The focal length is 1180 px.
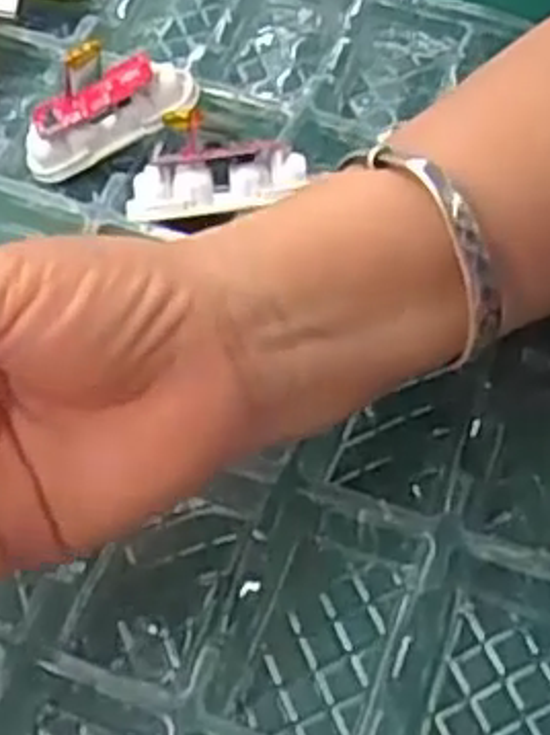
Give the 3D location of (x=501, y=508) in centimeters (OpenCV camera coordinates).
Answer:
(6.3, 3.8, 33.8)

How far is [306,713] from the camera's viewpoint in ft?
1.033

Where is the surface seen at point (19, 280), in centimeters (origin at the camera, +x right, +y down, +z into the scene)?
(-5.7, -2.0, 26.3)

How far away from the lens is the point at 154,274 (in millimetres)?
282

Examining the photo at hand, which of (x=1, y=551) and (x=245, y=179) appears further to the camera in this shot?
(x=245, y=179)

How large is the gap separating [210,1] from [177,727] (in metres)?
0.275

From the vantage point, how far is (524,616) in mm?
322

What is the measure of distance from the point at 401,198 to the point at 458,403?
76 mm

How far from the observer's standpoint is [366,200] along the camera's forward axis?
1.004 ft

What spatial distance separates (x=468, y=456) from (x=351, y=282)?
74mm

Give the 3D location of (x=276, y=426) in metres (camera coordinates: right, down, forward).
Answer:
(0.000, 0.014, 0.300)

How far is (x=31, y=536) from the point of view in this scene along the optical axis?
0.288 meters

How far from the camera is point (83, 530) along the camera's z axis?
28.8cm

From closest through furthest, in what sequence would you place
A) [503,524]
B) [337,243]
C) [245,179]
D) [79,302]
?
[79,302] < [337,243] < [503,524] < [245,179]

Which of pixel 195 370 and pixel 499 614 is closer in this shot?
pixel 195 370

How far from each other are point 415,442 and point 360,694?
0.242 feet

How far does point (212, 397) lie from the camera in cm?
28.8

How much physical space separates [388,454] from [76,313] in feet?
0.391

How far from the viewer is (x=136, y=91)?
0.391 meters

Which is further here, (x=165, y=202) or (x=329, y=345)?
(x=165, y=202)

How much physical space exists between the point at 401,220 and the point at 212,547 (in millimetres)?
104

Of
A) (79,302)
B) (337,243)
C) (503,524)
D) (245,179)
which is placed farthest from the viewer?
(245,179)

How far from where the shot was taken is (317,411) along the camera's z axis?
30.6 cm
